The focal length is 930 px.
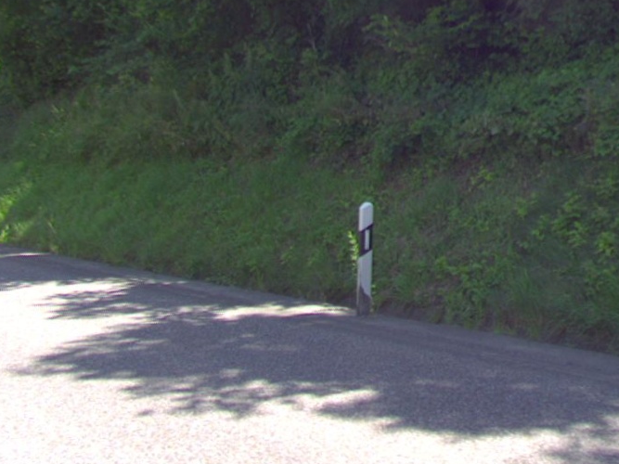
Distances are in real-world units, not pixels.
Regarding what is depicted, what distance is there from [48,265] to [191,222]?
1.90 meters

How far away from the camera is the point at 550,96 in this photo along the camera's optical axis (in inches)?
375

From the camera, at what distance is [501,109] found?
32.8 feet

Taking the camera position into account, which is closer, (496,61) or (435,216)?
(435,216)

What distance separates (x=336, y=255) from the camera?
1064 cm

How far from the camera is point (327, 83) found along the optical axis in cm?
1442

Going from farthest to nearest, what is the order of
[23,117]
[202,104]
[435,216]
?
[23,117], [202,104], [435,216]

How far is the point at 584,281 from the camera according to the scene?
7683 millimetres

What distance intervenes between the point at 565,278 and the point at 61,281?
6262mm

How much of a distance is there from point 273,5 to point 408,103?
4.84 m

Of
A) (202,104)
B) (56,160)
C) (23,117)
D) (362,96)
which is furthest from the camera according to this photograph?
(23,117)

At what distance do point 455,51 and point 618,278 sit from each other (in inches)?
224

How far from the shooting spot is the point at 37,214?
18.2 m

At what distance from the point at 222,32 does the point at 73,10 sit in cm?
773

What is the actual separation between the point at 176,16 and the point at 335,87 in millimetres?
6370

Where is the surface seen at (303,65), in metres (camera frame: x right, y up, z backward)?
(-0.07, 2.62, -15.07)

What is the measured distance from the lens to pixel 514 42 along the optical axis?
12.1m

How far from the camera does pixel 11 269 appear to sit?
42.7 ft

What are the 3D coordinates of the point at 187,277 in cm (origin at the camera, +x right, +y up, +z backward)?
(-141, -51, -1169)

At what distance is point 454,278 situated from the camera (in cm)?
906

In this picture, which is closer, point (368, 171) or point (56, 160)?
point (368, 171)

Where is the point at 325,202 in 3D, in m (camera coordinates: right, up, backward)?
(0.22, 0.35, -11.72)

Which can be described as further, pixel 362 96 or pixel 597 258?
pixel 362 96
